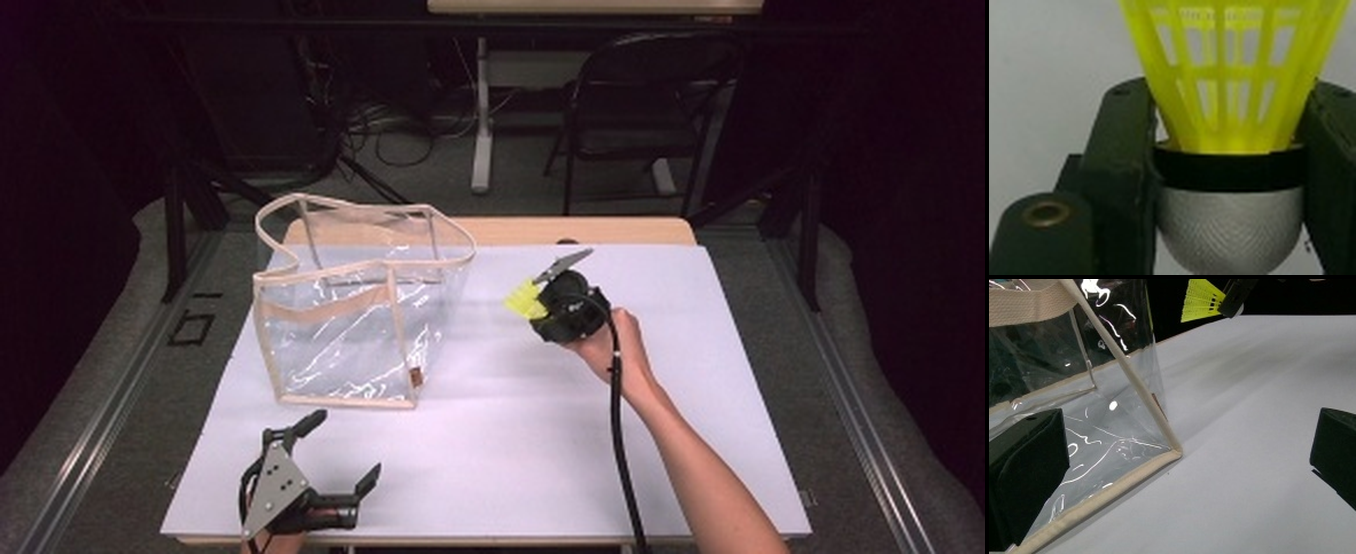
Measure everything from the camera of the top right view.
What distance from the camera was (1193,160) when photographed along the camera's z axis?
0.080 meters

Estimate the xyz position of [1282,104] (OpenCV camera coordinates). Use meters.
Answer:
(0.014, -0.004, 0.072)

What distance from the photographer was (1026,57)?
0.634ft

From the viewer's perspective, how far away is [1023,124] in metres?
0.187

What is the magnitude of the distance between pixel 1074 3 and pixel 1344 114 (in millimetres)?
137

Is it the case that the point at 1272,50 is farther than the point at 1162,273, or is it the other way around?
the point at 1162,273

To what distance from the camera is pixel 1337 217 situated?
0.256ft

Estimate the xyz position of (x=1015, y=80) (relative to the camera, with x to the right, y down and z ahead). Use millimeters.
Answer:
(-53, -20, 191)

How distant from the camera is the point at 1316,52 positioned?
0.230 ft

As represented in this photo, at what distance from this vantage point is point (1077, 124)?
189mm

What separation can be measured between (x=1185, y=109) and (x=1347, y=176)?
0.076ft

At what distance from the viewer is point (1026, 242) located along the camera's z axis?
0.209ft

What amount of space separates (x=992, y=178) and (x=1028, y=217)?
0.121 m

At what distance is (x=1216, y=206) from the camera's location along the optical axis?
3.15 inches

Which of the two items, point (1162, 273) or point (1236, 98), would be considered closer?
point (1236, 98)

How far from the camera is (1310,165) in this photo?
0.285ft

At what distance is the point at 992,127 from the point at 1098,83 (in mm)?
38

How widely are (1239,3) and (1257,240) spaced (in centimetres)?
3.5

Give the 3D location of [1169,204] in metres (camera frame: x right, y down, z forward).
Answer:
(0.000, 0.010, 0.084)
